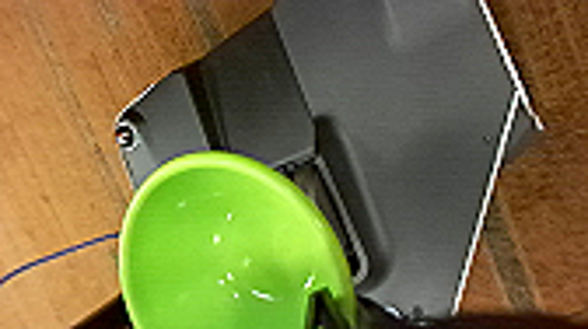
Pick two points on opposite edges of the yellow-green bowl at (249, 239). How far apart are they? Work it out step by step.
True size ≈ 9.5 cm
Edge pixels: (120, 239), (337, 239)
Size in pixels = 337 − 120 = 217 px
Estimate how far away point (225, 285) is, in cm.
15.8
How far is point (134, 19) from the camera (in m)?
0.888
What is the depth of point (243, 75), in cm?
52.3
